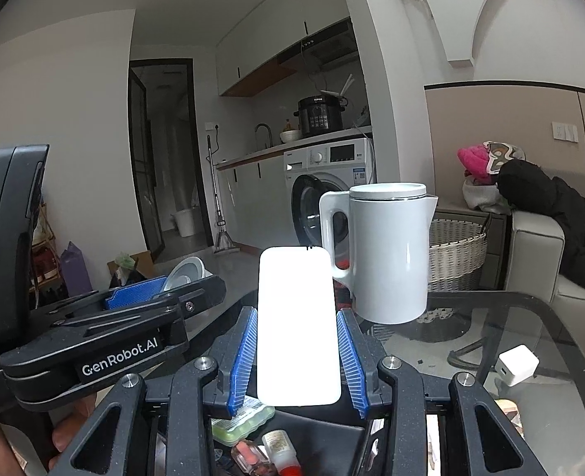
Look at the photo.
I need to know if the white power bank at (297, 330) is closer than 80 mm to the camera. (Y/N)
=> N
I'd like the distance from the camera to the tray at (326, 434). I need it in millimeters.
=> roughly 199 mm
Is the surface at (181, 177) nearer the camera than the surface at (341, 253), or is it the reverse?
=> the surface at (341, 253)
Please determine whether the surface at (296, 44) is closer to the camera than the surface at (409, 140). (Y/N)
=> N
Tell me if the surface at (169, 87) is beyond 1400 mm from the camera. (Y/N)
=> Y
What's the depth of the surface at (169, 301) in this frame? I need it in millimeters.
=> roughly 110 mm
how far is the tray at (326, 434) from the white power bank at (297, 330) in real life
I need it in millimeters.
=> roughly 176 mm
